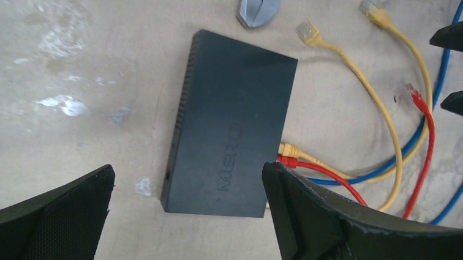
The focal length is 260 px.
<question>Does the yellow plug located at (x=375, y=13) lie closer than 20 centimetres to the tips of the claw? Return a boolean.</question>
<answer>False</answer>
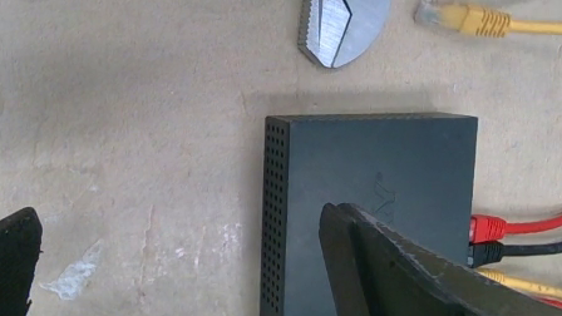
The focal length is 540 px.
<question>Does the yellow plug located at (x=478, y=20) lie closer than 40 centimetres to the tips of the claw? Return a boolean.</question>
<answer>True</answer>
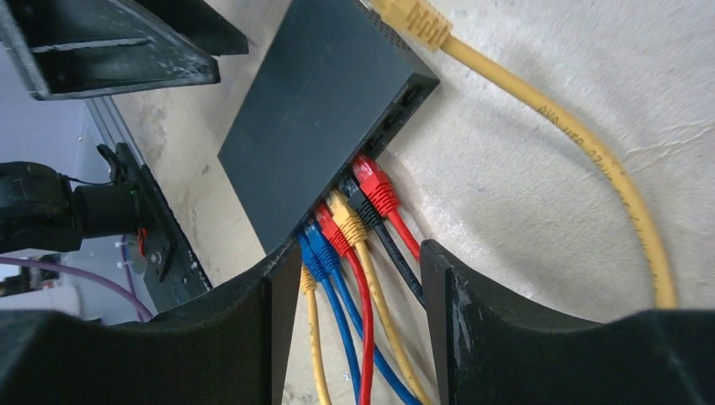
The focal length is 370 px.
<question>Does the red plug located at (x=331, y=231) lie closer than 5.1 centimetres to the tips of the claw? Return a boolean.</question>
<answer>False</answer>
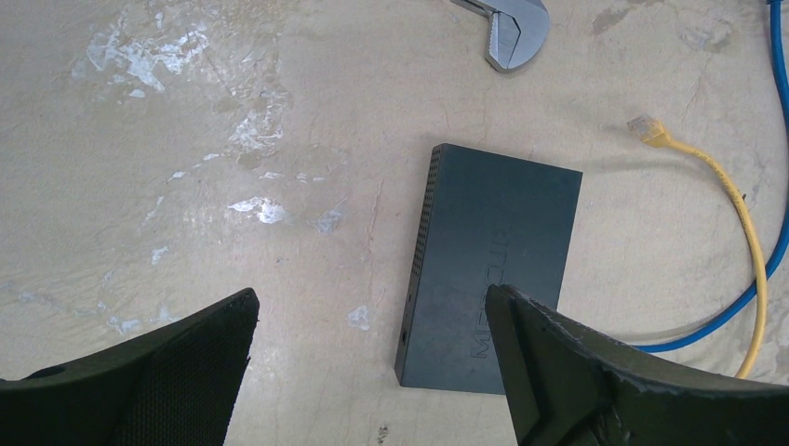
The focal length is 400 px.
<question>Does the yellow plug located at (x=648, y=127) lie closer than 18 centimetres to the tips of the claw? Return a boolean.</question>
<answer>False</answer>
